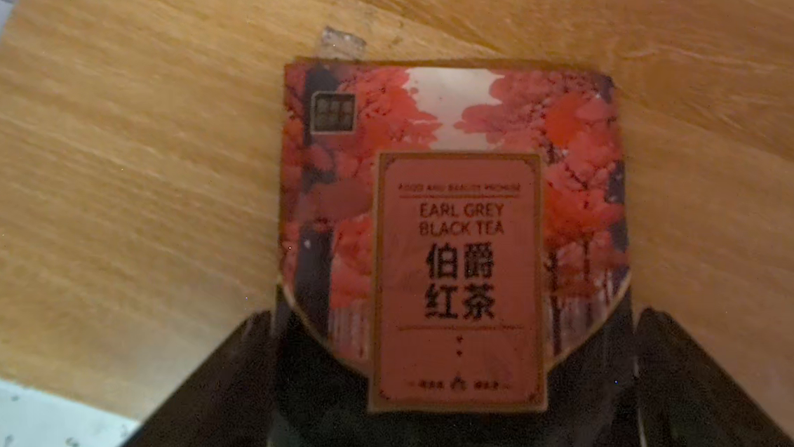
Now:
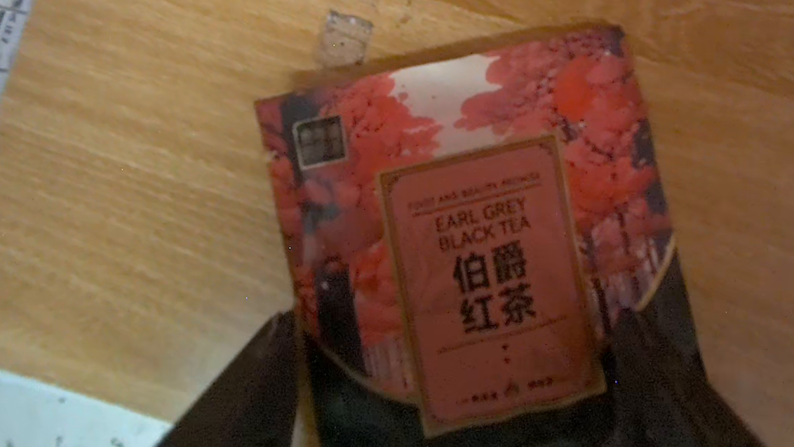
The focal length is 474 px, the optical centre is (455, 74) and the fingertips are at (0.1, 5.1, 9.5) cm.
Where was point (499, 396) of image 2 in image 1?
[445, 387]
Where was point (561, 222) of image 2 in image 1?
[532, 235]
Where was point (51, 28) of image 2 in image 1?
[40, 19]
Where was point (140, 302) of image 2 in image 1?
[114, 298]
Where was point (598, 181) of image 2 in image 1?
[571, 206]
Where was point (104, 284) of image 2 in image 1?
[77, 279]
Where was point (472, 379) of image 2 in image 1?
[423, 364]
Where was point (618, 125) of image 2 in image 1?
[597, 161]
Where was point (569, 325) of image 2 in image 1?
[522, 335]
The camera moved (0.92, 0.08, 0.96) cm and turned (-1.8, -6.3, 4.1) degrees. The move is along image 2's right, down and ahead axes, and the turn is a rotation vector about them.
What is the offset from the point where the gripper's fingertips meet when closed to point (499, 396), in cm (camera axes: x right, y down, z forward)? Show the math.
Same point in image 1: (445, 387)
Lens distortion: small
With the camera's turn undone = (445, 387) rotated by (1.8, 6.3, -4.1) degrees = (519, 366)
Disparity in y = 366 - 396 = -30 px
Pixels from centre = 366 - 74 = 292 px
Depth = (focal length * move down - pixels from centre * move ahead) / disparity = (474 * 0.08 - 292 * 0.96) / (-30) = (37.92 - 280.32) / (-30) = -242.4 / (-30) = 8.1 cm
Right of the camera: about 0.8 cm
Down from the camera: about 5.1 cm
Offset = (right, down, depth) - fingertips = (0.8, 5.1, 8.1) - (0.1, 5.1, 9.5) = (0.7, 0.0, -1.4) cm
If I closed now, would that point be between the fingertips? yes
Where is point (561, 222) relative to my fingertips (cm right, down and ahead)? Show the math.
Same point in image 1: (532, 235)
Lens distortion: small
With the camera's turn undone = (532, 235) rotated by (1.8, 6.3, -4.1) degrees = (597, 215)
Disparity in x = 597 - 561 = 36 px
Pixels from centre = 597 - 455 = 142 px
Depth = (focal length * move right - pixels from centre * move ahead) / disparity = (474 * 0.92 - 142 * 0.96) / 36 = (436.08 - 136.32) / 36 = 299.76 / 36 = 8.3 cm
Right of the camera: about 1.9 cm
Down from the camera: about 2.4 cm
Offset = (right, down, depth) - fingertips = (1.9, 2.4, 8.3) - (0.1, 5.1, 9.5) = (1.8, -2.7, -1.2) cm
If I closed now, would that point be between the fingertips? no
